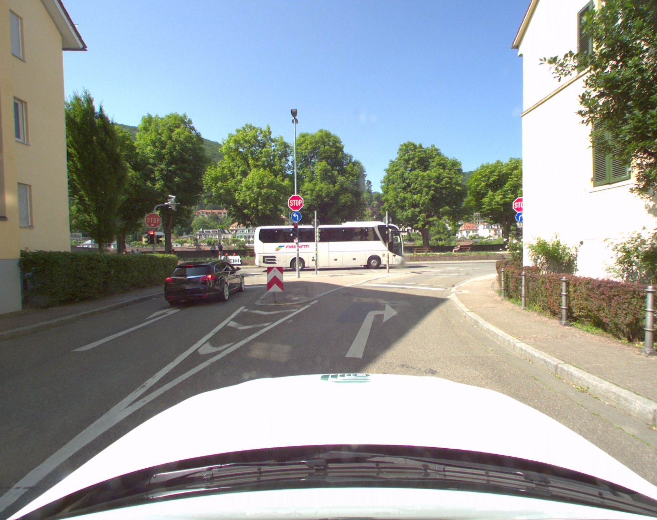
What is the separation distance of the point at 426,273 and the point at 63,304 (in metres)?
18.3

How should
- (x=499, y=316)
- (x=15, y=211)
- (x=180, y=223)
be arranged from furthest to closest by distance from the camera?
(x=180, y=223) > (x=15, y=211) > (x=499, y=316)

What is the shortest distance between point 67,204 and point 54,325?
23.1 ft

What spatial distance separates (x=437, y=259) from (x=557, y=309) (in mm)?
29532

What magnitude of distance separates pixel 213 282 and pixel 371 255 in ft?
52.6

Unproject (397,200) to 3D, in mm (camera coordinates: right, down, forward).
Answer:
(9002, -7554, 39368)

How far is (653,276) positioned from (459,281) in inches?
351

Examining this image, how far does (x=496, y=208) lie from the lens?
3837 centimetres

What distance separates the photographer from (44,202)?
11527 mm

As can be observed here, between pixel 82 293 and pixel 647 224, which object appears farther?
pixel 82 293

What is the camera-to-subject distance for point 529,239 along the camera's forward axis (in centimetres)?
1132

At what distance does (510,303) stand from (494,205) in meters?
35.2

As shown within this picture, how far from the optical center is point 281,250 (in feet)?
78.4

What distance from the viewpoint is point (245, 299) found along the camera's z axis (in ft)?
36.2

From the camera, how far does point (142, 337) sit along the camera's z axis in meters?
6.30

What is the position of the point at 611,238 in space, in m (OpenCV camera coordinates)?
(7.68, -0.58, 7.99)

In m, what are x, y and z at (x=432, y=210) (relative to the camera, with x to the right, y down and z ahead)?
(13.34, -6.18, 38.61)

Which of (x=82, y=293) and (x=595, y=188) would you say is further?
(x=82, y=293)

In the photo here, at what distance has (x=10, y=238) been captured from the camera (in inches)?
355

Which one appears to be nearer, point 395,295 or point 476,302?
point 476,302

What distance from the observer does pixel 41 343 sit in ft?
20.5

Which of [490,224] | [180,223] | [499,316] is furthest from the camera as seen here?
[490,224]

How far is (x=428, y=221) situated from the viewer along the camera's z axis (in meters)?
37.5
